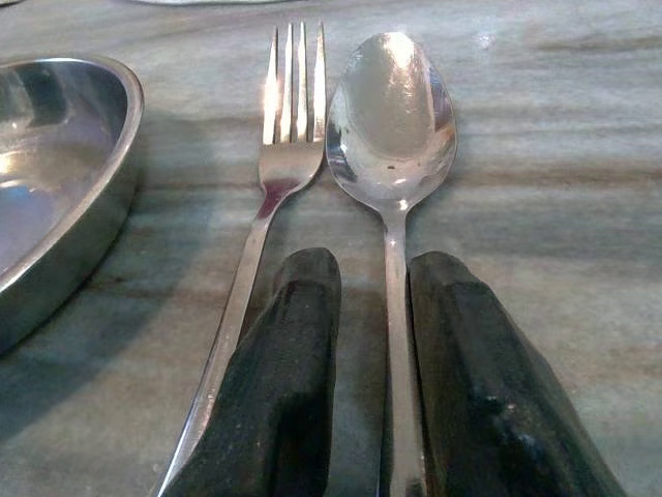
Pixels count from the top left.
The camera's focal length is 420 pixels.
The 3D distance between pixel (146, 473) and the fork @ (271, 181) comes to 8.2 centimeters.
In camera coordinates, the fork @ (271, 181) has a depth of 13.0 centimeters.
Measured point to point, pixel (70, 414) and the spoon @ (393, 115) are 12.0 centimeters apart.
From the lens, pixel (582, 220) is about 10.7 centimeters away.
